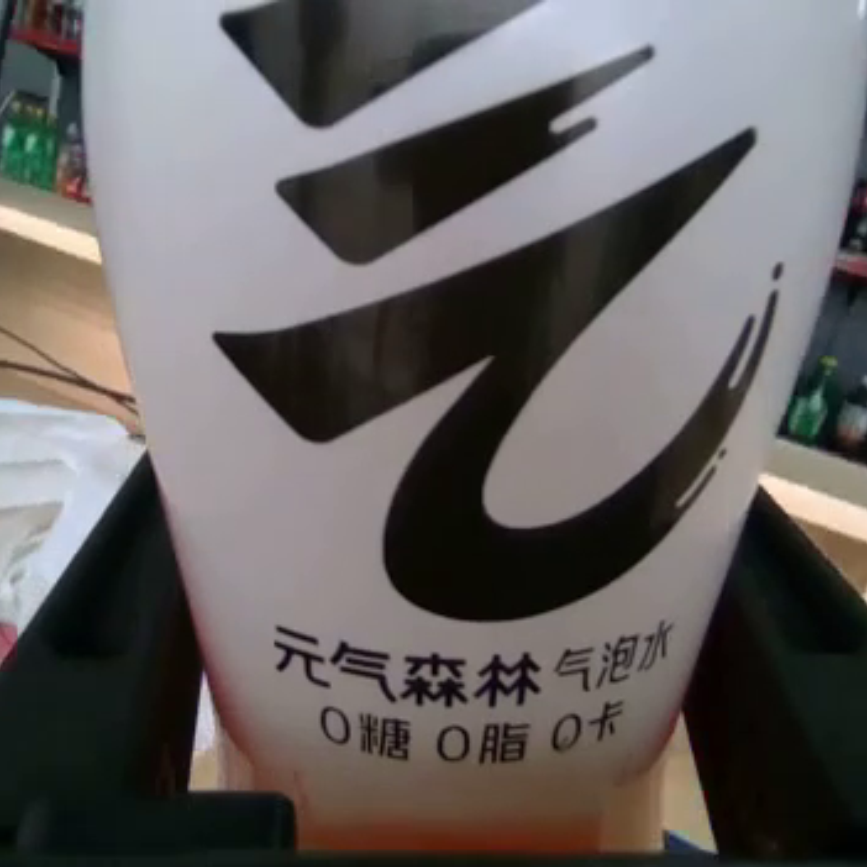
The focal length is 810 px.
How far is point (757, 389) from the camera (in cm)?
6.7
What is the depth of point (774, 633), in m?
0.080
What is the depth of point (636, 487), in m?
0.066
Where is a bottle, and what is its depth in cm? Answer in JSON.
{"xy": [475, 371], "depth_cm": 5.9}
